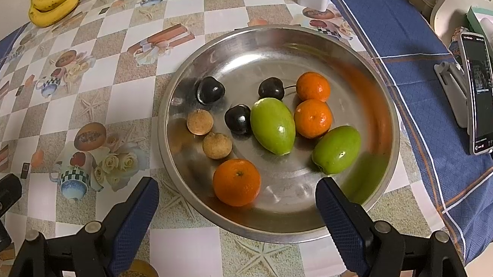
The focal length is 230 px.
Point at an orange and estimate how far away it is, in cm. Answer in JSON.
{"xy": [237, 179], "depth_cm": 17.9}
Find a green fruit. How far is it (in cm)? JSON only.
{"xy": [273, 125], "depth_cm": 20.0}
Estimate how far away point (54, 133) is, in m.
0.256
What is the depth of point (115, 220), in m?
0.070
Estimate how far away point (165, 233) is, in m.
0.189
